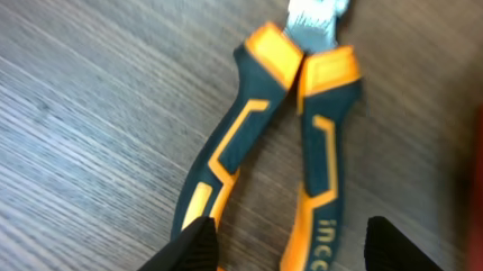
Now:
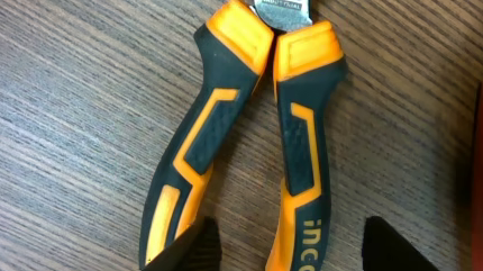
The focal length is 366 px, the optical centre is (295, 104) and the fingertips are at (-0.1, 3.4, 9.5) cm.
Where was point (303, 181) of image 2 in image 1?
[321, 185]
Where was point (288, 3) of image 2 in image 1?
[316, 30]
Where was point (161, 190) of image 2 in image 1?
[195, 186]
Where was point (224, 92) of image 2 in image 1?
[256, 103]
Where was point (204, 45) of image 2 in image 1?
[243, 62]
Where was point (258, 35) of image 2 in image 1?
[289, 55]
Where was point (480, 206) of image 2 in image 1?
[477, 218]
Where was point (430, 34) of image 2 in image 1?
[439, 60]
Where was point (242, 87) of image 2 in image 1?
[272, 99]
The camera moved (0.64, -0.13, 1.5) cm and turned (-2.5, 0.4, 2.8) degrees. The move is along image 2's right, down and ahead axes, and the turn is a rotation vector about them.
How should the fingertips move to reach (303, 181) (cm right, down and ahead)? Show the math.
Match in image 1: (321, 185)
Lens distortion: small
Corrected for the turn = (321, 185) rotated by (2.5, -0.4, -2.8) degrees = (322, 167)
Disparity in x = 322 - 303 = 19 px
Pixels from centre = 322 - 295 = 27 px
Depth = (focal length * move right - pixels from centre * move ahead) / disparity = (366 * 0.64 - 27 * 1.5) / 19 = (234.24 - 40.5) / 19 = 193.74 / 19 = 10.2 cm
Right of the camera = (x - centre x) * depth / focal length = (303 - 295) * 10.2 / 366 = 0.2 cm
Down from the camera = (y - centre y) * depth / focal length = (181 - 104) * 10.2 / 366 = 2.1 cm
From the fingertips = (right, down, depth) - fingertips = (0.2, 2.1, 10.2) - (-0.1, 3.4, 9.5) = (0.3, -1.3, 0.7) cm
Between the fingers? maybe
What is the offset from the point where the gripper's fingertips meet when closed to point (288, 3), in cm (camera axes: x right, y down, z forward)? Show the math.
Match in image 1: (316, 30)
Lens distortion: small
Corrected for the turn = (316, 30) rotated by (2.5, -0.4, -2.8) degrees = (310, 12)
Disparity in x = 310 - 288 = 22 px
Pixels from centre = 310 - 295 = 15 px
Depth = (focal length * move right - pixels from centre * move ahead) / disparity = (366 * 0.64 - 15 * 1.5) / 22 = (234.24 - 22.5) / 22 = 211.74 / 22 = 9.6 cm
Right of the camera = (x - centre x) * depth / focal length = (288 - 295) * 9.6 / 366 = -0.2 cm
Down from the camera = (y - centre y) * depth / focal length = (3 - 104) * 9.6 / 366 = -2.6 cm
From the fingertips = (right, down, depth) - fingertips = (-0.2, -2.6, 9.6) - (-0.1, 3.4, 9.5) = (-0.1, -6.0, 0.1) cm
Between the fingers? no
